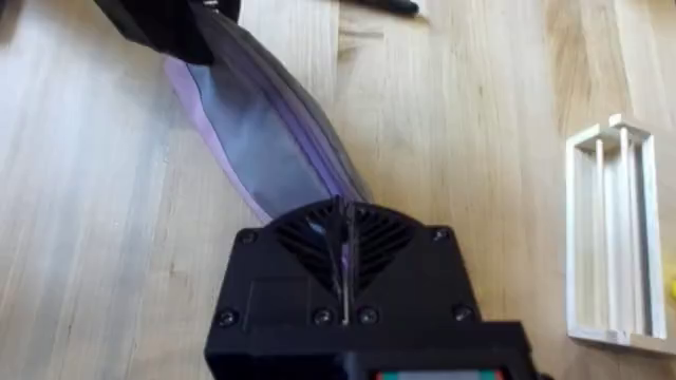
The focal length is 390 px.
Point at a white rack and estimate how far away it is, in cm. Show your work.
Location: (619, 228)
Edges: (601, 126), (620, 344)
Size in pixels = sqrt((620 - 601)^2 + (344 - 126)^2) = 219 px
True size: about 18.3 cm
Depth = focal length * true size / size in pixels = 390 * 18.3 / 219 = 32.6 cm
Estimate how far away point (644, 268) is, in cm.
31.8
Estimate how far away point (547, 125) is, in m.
0.39
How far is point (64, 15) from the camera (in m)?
0.34
